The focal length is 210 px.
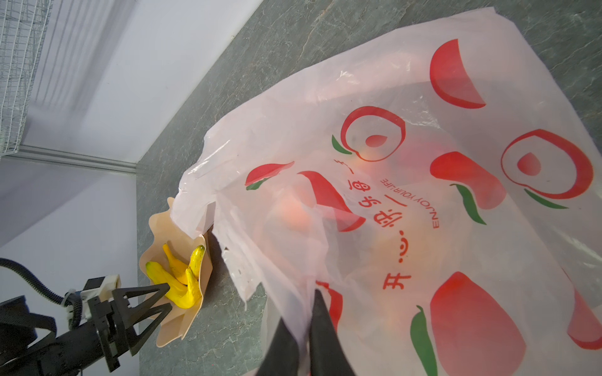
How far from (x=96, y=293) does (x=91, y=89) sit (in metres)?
0.465

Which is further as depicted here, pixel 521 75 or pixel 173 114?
pixel 173 114

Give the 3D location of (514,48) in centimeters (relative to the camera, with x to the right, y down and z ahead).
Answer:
(19.8, -11.8, 19.9)

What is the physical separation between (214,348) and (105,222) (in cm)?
59.5

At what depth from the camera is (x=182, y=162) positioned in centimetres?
56.3

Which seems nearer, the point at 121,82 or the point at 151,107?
the point at 121,82

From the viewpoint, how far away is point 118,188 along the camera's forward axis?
0.760 metres

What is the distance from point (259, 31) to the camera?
434mm

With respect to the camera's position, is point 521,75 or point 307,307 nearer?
point 307,307

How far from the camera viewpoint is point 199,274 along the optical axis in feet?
1.168

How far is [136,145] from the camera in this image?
0.725m

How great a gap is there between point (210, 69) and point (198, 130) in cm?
14.7

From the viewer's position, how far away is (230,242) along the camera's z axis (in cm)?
11.6

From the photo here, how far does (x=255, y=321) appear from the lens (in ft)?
1.135

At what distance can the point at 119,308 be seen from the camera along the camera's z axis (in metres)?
0.323

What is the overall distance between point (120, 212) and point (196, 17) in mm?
656

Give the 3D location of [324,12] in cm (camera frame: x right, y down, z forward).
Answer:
(3.2, -25.4, 33.8)
